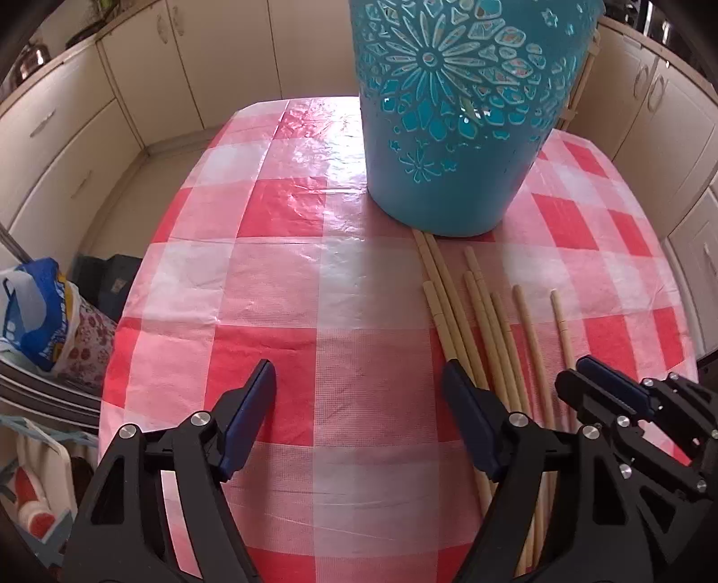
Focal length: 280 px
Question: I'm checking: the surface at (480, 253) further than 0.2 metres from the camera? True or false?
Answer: false

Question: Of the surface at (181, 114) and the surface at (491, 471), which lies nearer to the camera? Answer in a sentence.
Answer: That would be the surface at (491, 471).

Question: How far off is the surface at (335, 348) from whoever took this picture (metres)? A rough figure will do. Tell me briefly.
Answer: Approximately 0.13 metres.

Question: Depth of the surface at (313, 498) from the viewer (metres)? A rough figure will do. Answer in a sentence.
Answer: The depth is 0.10 metres.

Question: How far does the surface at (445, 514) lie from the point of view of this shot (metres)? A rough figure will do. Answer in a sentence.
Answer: I'd estimate 0.09 metres.

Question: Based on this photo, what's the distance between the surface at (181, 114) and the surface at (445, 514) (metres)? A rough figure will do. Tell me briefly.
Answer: Roughly 1.37 metres in a straight line.

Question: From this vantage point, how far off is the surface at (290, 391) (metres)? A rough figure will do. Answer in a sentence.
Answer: The depth is 0.12 metres.

